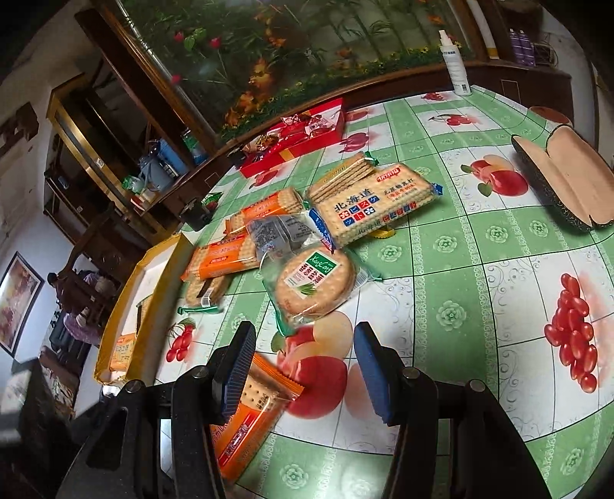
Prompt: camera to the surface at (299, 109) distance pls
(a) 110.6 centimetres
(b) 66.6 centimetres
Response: (a)

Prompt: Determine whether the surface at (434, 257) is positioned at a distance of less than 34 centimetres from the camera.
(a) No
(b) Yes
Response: (b)

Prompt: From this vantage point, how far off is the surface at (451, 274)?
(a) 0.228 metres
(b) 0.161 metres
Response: (b)

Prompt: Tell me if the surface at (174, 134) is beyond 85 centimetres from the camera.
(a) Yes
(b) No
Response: (a)

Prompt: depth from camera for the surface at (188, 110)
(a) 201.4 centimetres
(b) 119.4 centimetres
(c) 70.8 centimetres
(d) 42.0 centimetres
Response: (b)

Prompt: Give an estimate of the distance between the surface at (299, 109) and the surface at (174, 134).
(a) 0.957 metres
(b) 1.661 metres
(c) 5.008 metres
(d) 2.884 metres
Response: (a)

